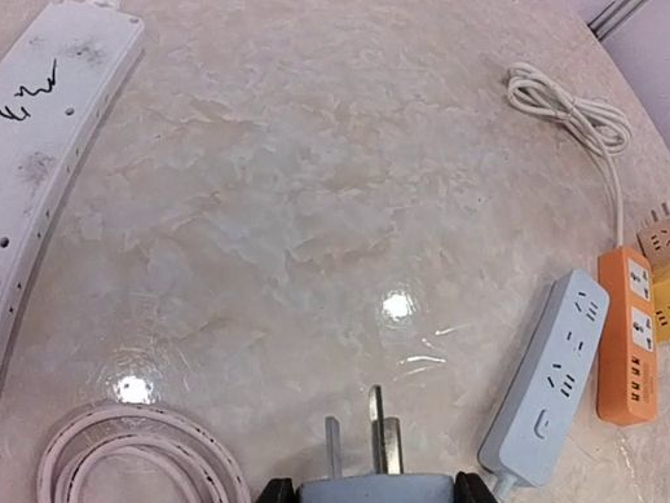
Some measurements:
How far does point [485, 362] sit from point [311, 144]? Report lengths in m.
Approximately 0.191m.
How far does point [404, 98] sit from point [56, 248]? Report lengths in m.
Approximately 0.283m.
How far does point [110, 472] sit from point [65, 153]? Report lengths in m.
Approximately 0.166m.
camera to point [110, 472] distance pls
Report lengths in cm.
Approximately 18.9cm.
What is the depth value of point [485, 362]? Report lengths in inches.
Approximately 11.4in.
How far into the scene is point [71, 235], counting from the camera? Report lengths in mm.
Approximately 228mm.
